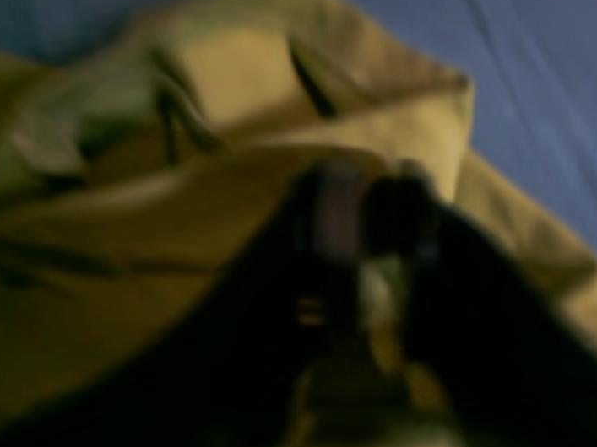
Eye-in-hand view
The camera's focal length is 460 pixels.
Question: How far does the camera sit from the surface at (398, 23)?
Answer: approximately 138 mm

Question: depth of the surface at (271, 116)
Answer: approximately 131 mm

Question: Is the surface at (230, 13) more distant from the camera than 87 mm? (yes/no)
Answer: yes

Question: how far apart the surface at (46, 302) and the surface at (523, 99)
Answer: approximately 147 mm

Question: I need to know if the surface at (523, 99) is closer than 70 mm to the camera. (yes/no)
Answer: no

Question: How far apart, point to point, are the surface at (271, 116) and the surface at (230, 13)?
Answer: approximately 30 mm

